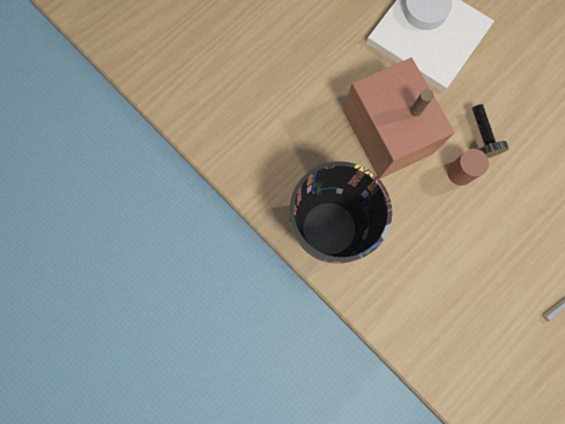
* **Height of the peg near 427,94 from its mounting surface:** 0.027 metres
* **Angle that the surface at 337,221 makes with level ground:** 0°
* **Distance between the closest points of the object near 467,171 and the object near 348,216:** 0.080 metres
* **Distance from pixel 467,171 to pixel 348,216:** 0.099 metres
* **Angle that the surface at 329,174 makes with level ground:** 86°
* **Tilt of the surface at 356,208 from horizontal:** 78°
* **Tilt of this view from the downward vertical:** 11°
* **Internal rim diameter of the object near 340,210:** 0.062 metres
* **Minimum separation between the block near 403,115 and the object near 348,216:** 0.028 metres
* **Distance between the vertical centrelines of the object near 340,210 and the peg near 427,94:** 0.102 metres
